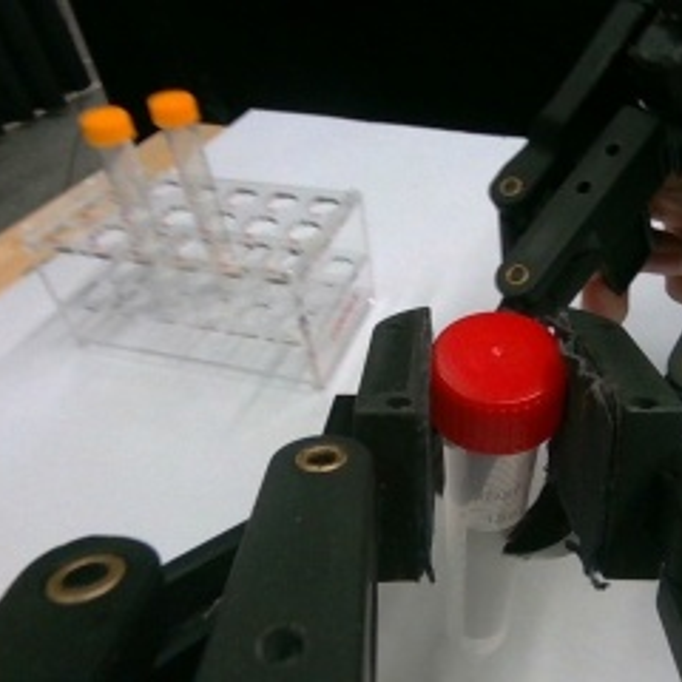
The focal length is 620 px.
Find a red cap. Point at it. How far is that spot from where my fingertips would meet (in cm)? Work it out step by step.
Where the fingertips would meet: at (487, 383), depth ≈ 11.4 cm
Red cap: at (498, 362), depth ≈ 8.7 cm
Ahead = object depth − fingertip depth = 8.7 − 11.4 = -2.7 cm
Right of the fingertips ≈ -0.1 cm
Down from the fingertips ≈ -0.5 cm
Straight-line distance = √(ahead² + right² + down²) = √((-2.7)² + (-0.1)² + (-0.5)²) = 2.7 cm
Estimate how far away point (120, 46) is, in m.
1.295
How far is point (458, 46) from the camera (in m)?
0.972
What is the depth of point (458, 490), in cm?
9.7
